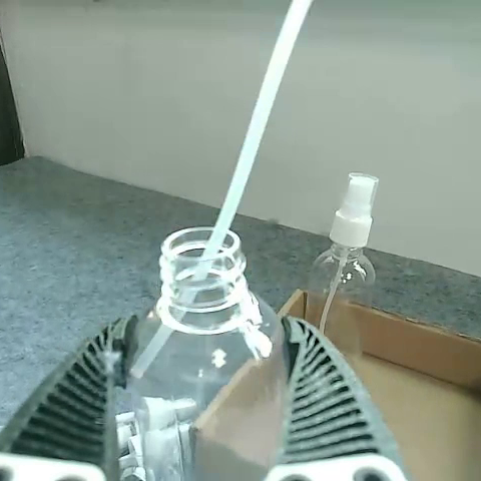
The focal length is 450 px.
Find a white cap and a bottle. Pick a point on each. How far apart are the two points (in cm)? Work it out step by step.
White cap: pixel (353, 219), depth ≈ 26.6 cm
Bottle: pixel (212, 331), depth ≈ 10.1 cm
Difference in the image plane ≈ 8.6 cm
Depth difference = 26.6 - 10.1 = 16.5 cm
Straight-line distance = √(difference in the image plane² + depth difference²) = √(8.6² + 16.5²) = 18.6 cm
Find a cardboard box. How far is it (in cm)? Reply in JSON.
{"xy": [450, 391], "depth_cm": 31.1}
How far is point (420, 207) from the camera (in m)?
0.444
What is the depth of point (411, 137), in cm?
42.2
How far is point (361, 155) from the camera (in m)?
0.454
